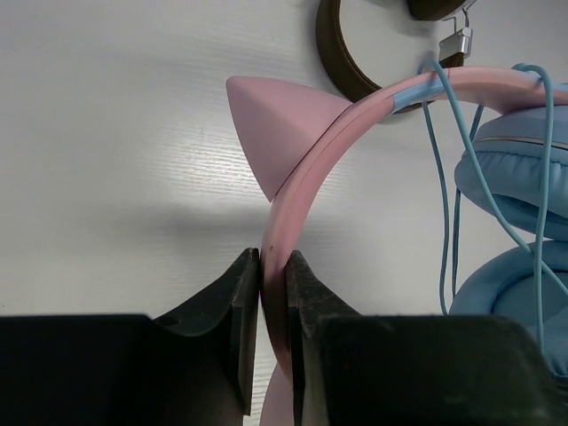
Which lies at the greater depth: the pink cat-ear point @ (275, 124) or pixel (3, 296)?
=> Pixel (3, 296)
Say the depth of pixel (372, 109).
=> ~4.7 in
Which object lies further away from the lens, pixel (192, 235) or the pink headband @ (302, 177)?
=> Pixel (192, 235)
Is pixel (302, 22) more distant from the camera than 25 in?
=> No
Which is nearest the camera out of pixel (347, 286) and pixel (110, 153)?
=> Pixel (110, 153)
